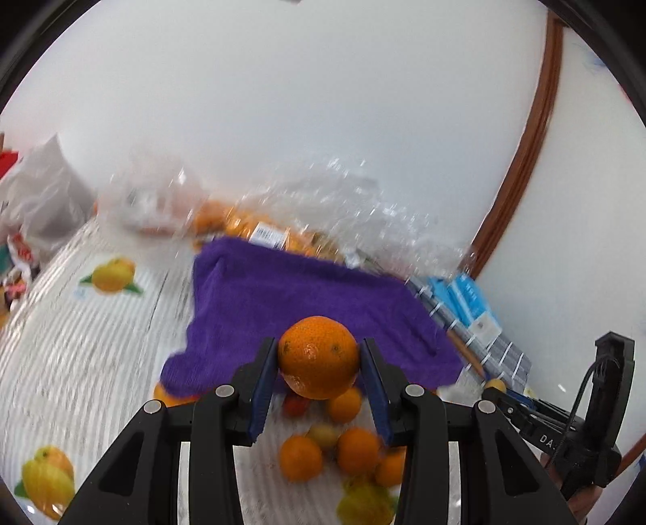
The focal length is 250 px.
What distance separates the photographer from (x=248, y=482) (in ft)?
0.426

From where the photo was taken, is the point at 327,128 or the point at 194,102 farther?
the point at 327,128

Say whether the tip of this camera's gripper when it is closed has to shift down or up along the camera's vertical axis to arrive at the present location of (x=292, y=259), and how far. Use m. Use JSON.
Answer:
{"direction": "up", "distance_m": 0.065}

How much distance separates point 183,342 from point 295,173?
0.377 metres

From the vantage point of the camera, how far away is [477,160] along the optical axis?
1.778 feet

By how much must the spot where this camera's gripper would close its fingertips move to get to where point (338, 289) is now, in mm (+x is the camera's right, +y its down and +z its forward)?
(30, -19, 267)

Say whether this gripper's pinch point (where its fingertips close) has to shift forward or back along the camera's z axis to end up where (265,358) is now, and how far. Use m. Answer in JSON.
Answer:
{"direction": "back", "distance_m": 0.031}

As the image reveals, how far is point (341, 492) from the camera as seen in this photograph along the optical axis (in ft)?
0.475

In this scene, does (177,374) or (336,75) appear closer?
(177,374)

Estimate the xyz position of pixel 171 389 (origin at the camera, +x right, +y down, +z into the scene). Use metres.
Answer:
(-0.113, 0.084, 0.152)

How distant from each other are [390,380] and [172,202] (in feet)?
0.932

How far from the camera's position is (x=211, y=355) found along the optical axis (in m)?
0.172

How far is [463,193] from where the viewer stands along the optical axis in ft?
1.949

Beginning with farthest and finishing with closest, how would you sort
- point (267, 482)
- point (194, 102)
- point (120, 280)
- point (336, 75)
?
point (336, 75), point (194, 102), point (120, 280), point (267, 482)

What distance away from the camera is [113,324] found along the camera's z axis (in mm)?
178

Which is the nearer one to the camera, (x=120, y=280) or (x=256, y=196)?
(x=120, y=280)

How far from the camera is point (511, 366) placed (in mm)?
386

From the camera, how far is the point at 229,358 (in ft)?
0.577

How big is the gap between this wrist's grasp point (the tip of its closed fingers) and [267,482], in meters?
0.121

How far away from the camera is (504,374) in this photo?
1.003 feet

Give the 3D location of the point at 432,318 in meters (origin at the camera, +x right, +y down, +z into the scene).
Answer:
(0.188, 0.064, 0.382)

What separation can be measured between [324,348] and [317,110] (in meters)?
0.467

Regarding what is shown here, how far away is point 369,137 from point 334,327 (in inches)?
18.97

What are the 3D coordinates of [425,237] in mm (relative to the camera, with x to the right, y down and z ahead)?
(294, -118, 638)

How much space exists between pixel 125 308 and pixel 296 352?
0.700ft

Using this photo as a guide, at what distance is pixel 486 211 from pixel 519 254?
17.8 cm

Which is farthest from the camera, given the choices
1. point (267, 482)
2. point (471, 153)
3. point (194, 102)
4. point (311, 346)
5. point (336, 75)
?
point (471, 153)
